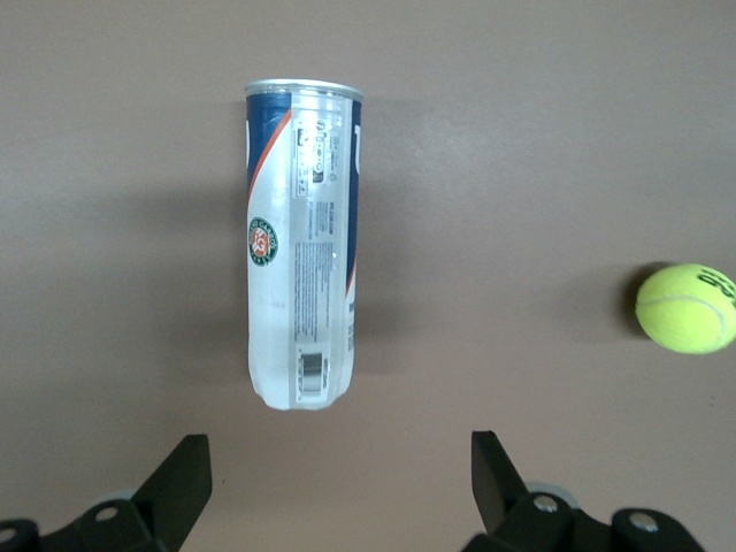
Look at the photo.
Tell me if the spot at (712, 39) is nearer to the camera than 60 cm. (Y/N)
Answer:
Y
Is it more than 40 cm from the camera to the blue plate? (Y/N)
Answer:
no blue plate in this image
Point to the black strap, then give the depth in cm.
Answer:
no black strap visible
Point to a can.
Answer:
(300, 240)
